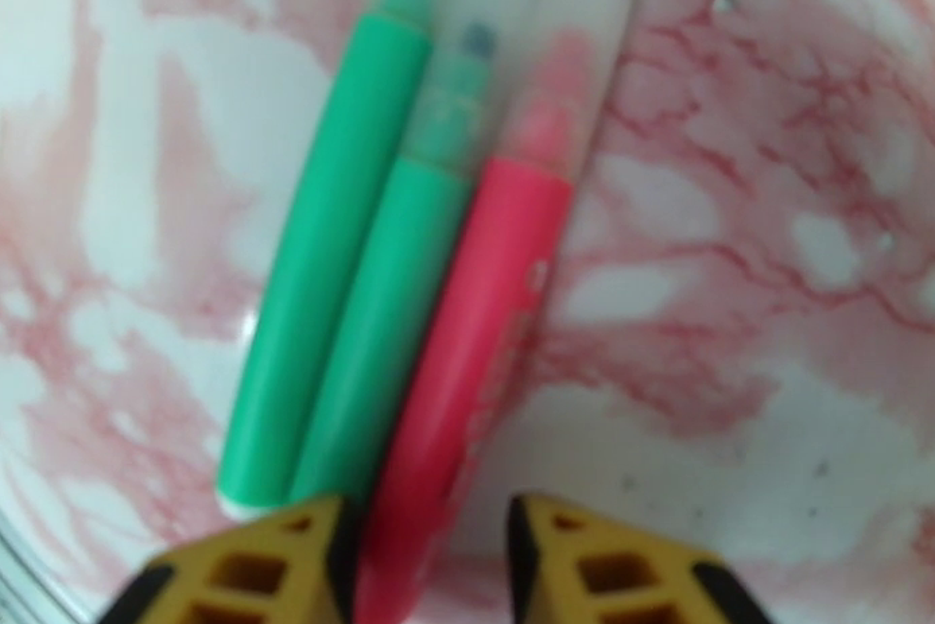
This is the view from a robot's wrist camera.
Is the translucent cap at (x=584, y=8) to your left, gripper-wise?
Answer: nope
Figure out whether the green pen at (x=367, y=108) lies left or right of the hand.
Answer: left
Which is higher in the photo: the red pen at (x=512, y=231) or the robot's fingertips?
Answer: the red pen at (x=512, y=231)
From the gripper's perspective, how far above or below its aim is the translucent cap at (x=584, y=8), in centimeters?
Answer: up 8.1 centimetres
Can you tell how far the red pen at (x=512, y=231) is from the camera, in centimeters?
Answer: about 8.8 centimetres
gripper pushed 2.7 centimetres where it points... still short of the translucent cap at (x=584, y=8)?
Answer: yep
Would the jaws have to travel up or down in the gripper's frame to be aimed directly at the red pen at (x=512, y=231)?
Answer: up
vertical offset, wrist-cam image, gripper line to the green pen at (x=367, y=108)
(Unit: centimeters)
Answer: up 6.4 centimetres
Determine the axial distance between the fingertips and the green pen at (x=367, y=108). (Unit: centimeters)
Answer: about 3.4 centimetres
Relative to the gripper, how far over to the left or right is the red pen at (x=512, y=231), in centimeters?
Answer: right 0.9 centimetres
